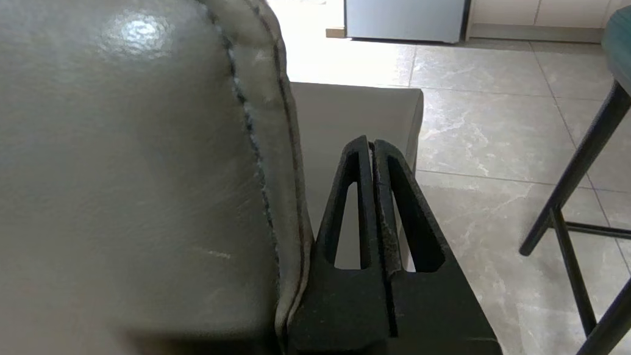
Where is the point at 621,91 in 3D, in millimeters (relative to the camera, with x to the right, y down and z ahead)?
(514, -145, 623)

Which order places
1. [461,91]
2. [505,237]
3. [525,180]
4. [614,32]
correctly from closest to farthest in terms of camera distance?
[614,32]
[505,237]
[525,180]
[461,91]

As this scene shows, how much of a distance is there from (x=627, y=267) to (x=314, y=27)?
1919mm

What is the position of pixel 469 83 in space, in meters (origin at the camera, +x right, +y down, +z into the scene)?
(0.676, -0.412, 1.688)

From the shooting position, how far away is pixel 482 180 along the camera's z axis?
1200 millimetres

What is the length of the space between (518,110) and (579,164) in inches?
33.53

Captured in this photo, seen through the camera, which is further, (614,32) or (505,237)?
(505,237)

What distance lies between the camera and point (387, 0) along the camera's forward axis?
6.800 feet

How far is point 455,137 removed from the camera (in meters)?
1.381

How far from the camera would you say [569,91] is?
1609 millimetres

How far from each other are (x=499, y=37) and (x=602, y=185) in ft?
3.983

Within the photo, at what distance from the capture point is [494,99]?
62.10 inches

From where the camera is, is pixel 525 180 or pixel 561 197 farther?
pixel 525 180

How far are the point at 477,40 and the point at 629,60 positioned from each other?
5.493ft

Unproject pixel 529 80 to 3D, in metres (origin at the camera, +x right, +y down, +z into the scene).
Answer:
(0.959, -0.433, 1.698)

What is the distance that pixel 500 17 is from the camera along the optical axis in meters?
2.026

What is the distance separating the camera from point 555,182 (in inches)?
46.51

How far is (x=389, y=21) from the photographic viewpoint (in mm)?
2136

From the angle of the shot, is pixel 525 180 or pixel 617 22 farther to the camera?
pixel 525 180

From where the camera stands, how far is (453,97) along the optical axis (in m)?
1.608

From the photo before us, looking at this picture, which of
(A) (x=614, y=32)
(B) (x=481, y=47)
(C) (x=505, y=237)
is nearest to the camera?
(A) (x=614, y=32)

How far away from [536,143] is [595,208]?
0.326m

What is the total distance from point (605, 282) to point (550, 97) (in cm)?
93.8
